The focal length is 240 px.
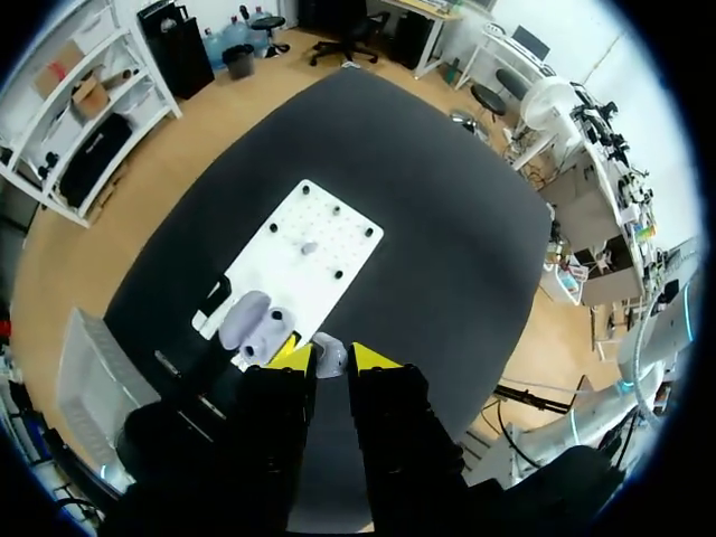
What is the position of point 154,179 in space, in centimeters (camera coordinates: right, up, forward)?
(-125.8, 54.9, 114.8)

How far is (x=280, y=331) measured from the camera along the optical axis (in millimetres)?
158

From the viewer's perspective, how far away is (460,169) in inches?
16.63

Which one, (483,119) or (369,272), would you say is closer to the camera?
(369,272)

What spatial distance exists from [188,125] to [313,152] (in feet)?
5.245

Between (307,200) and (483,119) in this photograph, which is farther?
(483,119)

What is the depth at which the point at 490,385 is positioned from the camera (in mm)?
328

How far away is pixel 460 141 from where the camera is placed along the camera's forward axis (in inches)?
17.50

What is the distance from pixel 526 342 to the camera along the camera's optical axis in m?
1.086

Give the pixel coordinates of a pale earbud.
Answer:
(329,354)

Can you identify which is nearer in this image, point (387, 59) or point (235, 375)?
point (235, 375)

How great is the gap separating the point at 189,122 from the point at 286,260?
1.742m

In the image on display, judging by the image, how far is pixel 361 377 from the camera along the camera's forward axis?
0.307ft

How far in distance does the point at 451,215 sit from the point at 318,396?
14.75 inches

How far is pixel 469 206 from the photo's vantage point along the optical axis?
1.320ft

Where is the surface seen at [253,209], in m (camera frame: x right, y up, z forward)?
(-0.145, 0.084, 0.360)

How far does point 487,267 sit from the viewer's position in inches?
14.84

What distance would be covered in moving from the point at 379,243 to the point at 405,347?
6.53 inches
